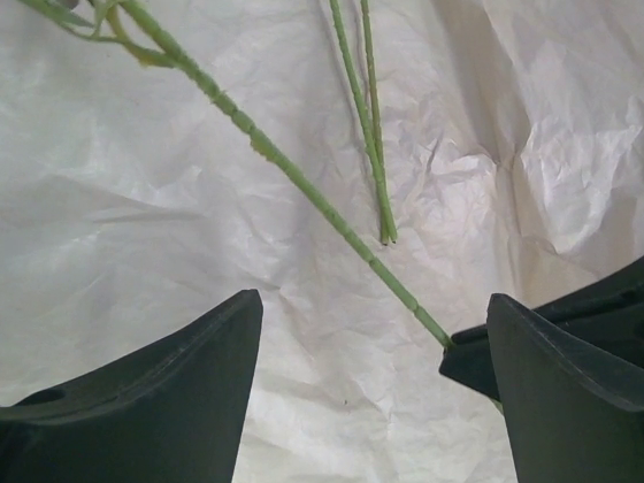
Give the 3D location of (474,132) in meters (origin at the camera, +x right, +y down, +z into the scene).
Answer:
(0.117, -0.083, 0.367)

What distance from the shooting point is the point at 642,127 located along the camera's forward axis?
321mm

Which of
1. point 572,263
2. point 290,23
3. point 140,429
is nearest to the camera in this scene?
point 140,429

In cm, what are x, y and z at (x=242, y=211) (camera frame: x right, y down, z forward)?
(-4.1, -1.6, 27.0)

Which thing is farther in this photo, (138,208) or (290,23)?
(290,23)

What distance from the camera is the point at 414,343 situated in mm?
331

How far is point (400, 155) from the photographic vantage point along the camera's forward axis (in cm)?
34.0

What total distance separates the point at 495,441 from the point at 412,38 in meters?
0.31

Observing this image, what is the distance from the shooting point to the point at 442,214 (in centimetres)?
35.2

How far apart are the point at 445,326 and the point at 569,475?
27.1 cm

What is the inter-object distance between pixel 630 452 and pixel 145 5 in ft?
0.91

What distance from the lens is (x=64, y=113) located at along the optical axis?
0.23 meters

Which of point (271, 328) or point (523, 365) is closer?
point (523, 365)

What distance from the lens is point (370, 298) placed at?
0.32 m

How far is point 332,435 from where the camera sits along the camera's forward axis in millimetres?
277

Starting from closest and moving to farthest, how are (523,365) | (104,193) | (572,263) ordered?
(523,365), (104,193), (572,263)

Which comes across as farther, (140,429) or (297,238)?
(297,238)

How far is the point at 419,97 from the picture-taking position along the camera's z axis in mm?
356

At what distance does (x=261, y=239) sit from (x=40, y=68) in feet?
0.41

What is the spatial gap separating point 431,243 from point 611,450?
0.937 feet

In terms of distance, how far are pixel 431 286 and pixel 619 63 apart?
8.36 inches

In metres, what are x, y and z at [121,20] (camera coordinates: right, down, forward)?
(-0.096, -0.107, 0.251)

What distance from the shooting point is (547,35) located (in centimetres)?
34.9
